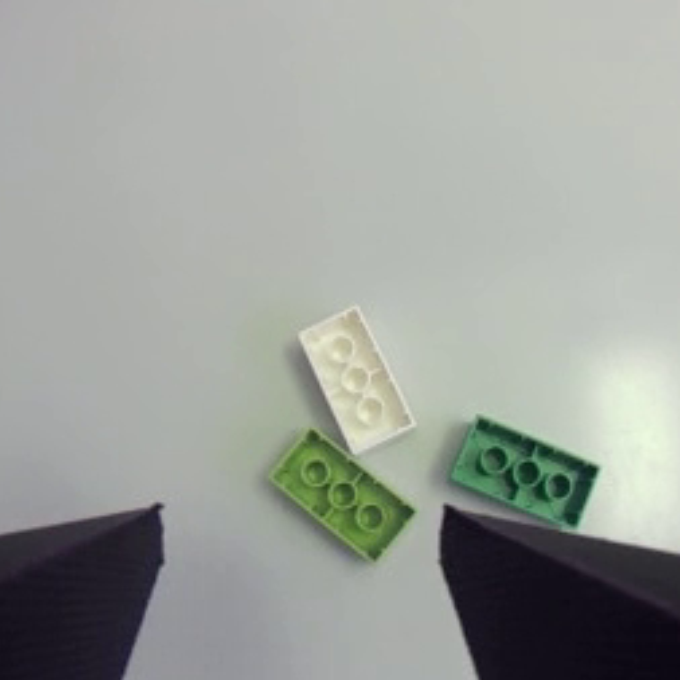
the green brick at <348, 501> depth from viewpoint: 10.7 in
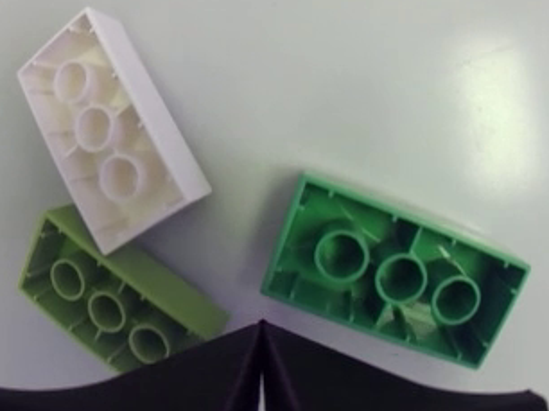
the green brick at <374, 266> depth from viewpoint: 4.2 in
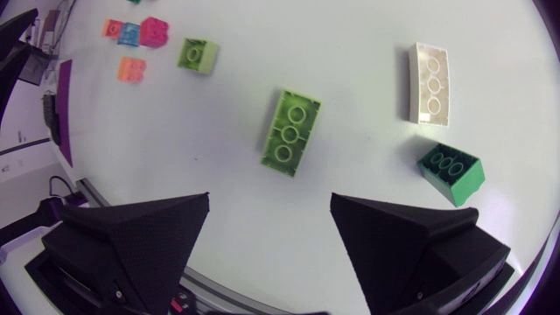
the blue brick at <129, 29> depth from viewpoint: 7.1 in
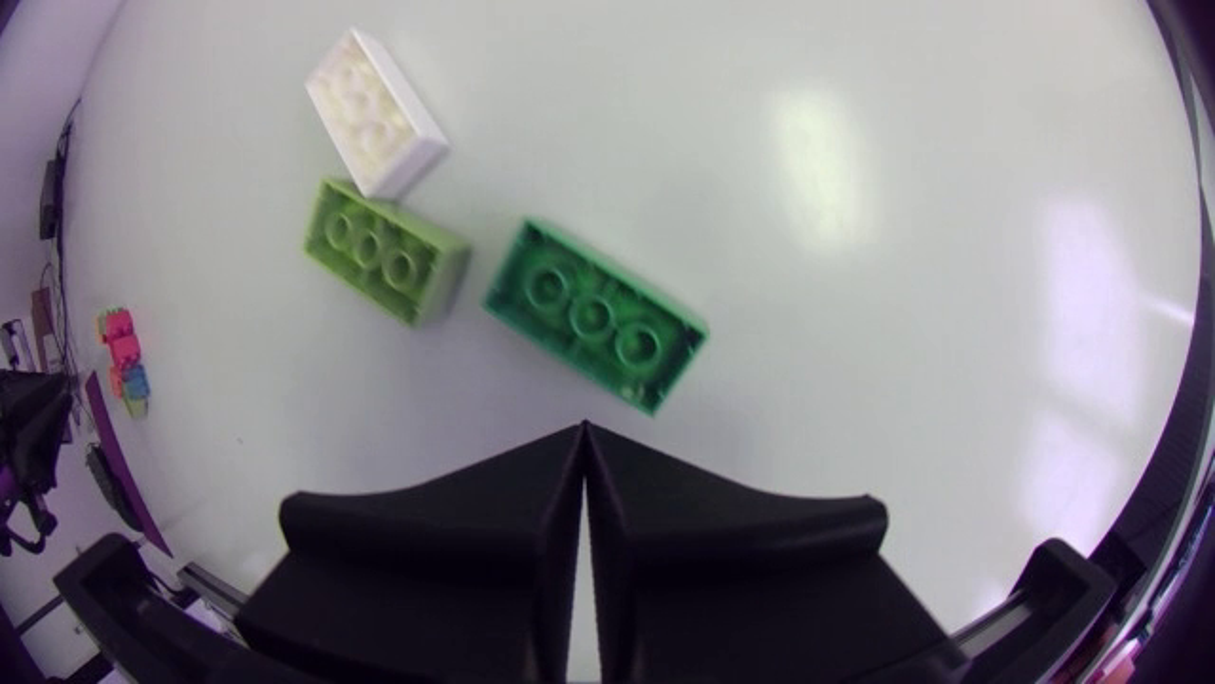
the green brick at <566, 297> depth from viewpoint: 5.0 in
